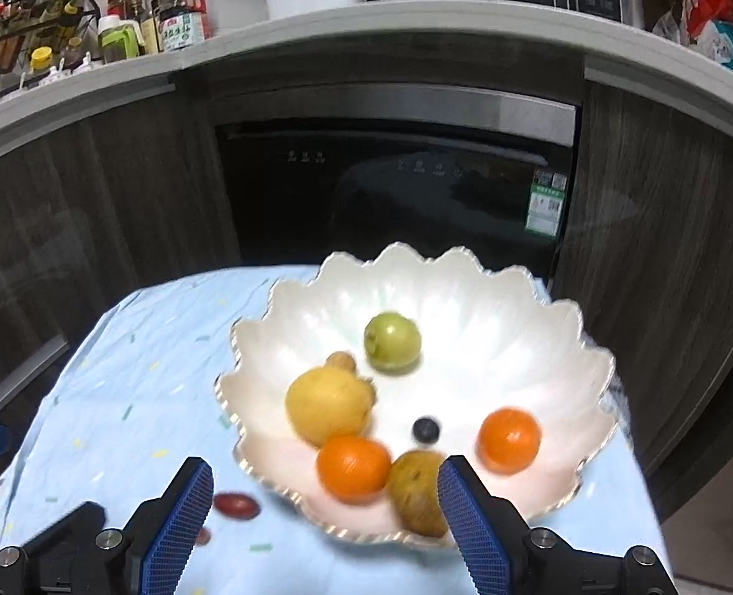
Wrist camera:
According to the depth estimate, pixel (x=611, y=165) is 37.3 cm from the camera.
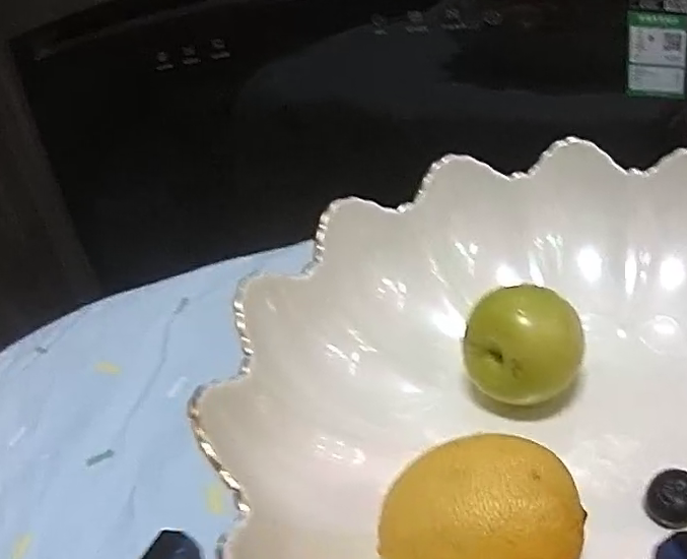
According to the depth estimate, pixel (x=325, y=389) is 23.6 cm from the camera.
